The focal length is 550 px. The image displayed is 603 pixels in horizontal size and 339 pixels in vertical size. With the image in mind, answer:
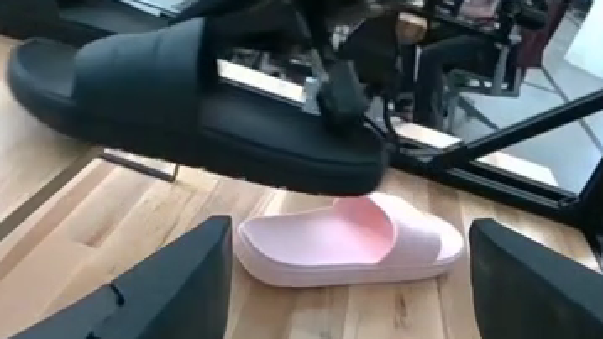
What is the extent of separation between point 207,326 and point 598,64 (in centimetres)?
483.1

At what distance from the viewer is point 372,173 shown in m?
0.307

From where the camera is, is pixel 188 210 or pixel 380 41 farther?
pixel 380 41

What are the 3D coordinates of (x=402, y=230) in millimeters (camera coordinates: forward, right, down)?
(528, 98, 59)

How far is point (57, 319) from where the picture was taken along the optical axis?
0.066 metres

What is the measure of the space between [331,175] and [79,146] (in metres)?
0.161

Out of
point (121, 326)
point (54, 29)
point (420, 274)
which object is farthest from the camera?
point (420, 274)

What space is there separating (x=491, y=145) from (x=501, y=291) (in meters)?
0.688

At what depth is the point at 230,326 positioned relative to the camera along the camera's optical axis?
0.446m

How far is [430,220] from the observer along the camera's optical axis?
0.589m

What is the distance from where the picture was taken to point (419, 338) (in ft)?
1.619

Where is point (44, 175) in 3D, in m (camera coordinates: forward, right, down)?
(0.306, -0.144, 0.003)

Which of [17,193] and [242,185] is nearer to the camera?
[17,193]

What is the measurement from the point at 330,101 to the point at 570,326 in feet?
0.895

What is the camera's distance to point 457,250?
0.577 meters

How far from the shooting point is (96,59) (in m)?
0.275

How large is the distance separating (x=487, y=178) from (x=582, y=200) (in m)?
0.129

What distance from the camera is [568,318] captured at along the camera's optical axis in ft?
0.233

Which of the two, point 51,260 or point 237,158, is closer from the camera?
point 237,158

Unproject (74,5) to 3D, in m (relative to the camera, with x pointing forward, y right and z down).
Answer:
(0.455, -0.191, -0.138)

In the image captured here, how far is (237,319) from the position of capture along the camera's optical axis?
1.494 ft

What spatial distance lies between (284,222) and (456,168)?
34.4 cm

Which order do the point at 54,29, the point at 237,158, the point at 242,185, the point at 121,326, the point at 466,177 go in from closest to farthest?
the point at 121,326, the point at 237,158, the point at 54,29, the point at 242,185, the point at 466,177
